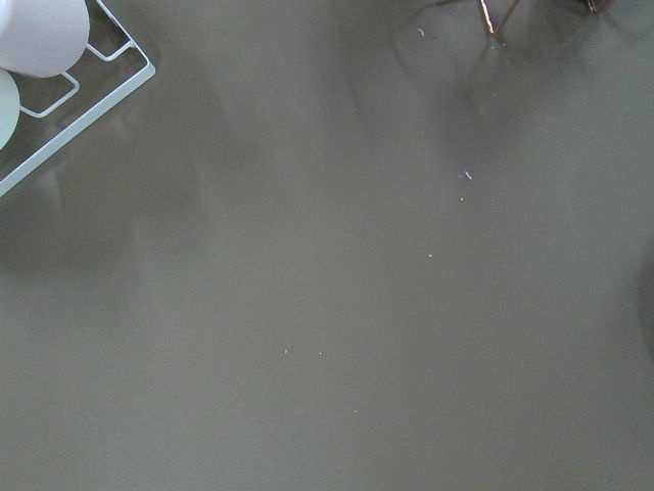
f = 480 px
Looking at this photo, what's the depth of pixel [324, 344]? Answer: About 37.3 centimeters.
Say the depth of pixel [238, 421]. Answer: Somewhere near 36.8 centimeters.
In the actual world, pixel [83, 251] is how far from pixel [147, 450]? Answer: Roughly 16.5 centimeters.
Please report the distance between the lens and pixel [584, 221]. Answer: Roughly 37.9 centimeters from the viewpoint.
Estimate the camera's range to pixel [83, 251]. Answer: I'd estimate 38.4 centimeters.
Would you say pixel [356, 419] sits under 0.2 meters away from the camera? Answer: no
